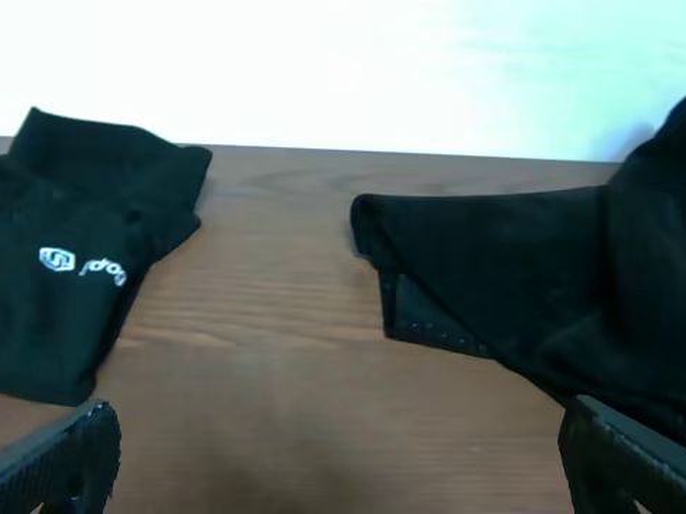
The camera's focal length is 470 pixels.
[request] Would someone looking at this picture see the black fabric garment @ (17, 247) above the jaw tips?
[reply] yes
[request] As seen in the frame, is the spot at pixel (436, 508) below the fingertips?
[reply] yes
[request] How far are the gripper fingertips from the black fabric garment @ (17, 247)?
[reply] 32.6 centimeters
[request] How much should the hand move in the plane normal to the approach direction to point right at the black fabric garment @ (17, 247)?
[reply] 22.4 centimeters left; 6.6 centimeters down
